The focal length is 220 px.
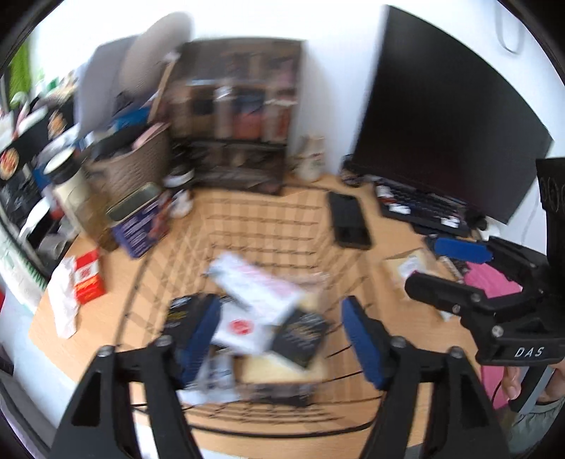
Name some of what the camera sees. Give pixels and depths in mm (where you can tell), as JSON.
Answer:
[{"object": "black wire basket", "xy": [268, 219]}, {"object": "monitor", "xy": [441, 117], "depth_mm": 252}, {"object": "keyboard", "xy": [420, 208], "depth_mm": 449}, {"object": "black phone", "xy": [349, 219], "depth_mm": 413}, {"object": "blue tin", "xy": [141, 226], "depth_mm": 285}, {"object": "red box", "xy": [88, 278]}]

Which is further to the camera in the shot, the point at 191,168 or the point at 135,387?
the point at 191,168

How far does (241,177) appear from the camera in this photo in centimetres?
42.5

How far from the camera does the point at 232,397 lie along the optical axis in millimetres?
185

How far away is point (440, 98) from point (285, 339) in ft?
1.40

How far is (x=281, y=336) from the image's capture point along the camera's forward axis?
0.653ft

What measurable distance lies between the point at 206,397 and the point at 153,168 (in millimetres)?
383

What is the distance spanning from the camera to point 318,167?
0.48 m

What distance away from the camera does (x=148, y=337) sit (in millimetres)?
233

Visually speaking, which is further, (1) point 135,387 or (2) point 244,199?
(2) point 244,199

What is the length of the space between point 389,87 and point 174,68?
377mm

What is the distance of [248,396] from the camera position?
0.607 feet

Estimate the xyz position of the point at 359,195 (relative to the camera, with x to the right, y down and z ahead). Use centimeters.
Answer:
(19.3, -10.9, 49.6)

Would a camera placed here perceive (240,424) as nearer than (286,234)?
Yes

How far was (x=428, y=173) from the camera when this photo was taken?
34.3 cm

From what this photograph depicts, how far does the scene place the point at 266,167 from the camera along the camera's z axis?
0.41 metres

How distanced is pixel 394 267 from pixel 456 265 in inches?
7.35

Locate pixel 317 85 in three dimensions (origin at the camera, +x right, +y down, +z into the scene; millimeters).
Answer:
(83, -341, 386)
